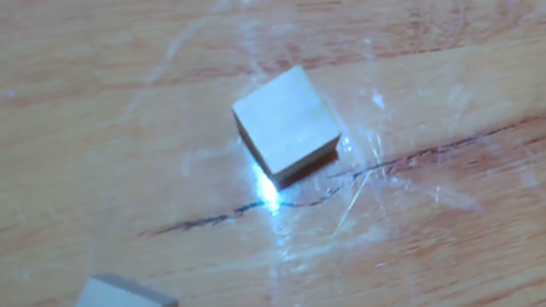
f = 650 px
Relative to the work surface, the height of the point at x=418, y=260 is 0.0 cm.
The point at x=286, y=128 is 3.0 cm above the work surface.
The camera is 26.5 cm above the work surface.
